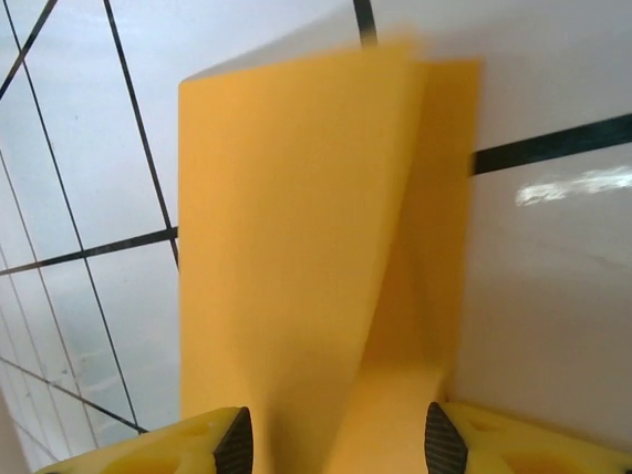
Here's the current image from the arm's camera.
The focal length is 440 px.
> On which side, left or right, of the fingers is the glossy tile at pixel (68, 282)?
left
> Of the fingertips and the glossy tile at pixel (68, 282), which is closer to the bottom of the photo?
the fingertips
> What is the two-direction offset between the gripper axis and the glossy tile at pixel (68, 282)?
0.159 m left, then 0.053 m down
